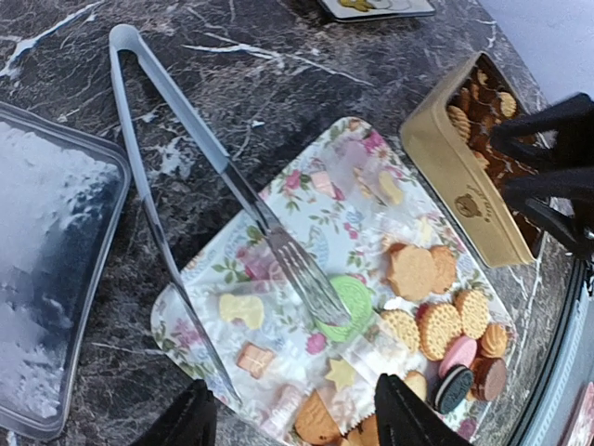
> How far back from the lens is point (225,273)?
Estimated at 0.183 meters.
> Of point (530,227) and point (467,374), which sits deeper in the scene?
It's point (530,227).
> What's the camera's distance to point (306,341)?
0.195 meters or so.
> Which one is less deep in the scene, point (202,25) or point (304,18)?
It looks like point (202,25) is nearer.
> Give me the range from the camera to point (243,112).
Maybe 0.215 meters.
> So how far is point (530,227) from point (243,112)?
I'd say 0.294 meters.
